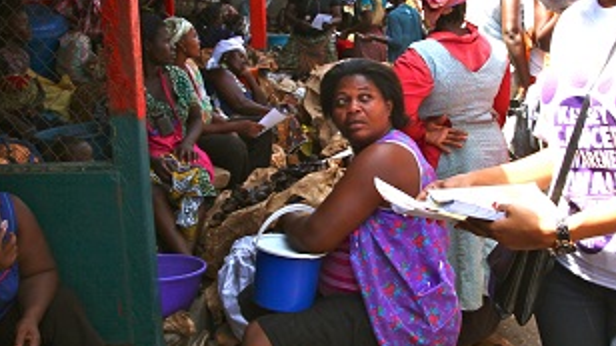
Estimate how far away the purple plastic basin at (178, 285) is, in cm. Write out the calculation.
Opposite edges: (166, 253), (166, 318)
Physical size ~ 31.6 cm
Size in pixels = 318 - 253 = 65 px
Focal length ~ 770 px
Depth = focal length * physical size / size in pixels = 770 * 31.6 / 65 = 374.3 cm
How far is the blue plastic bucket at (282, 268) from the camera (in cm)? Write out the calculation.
Opposite edges: (282, 234), (282, 312)
Physical size ~ 28.4 cm
Size in pixels = 312 - 234 = 78 px
Depth = focal length * physical size / size in pixels = 770 * 28.4 / 78 = 280.4 cm
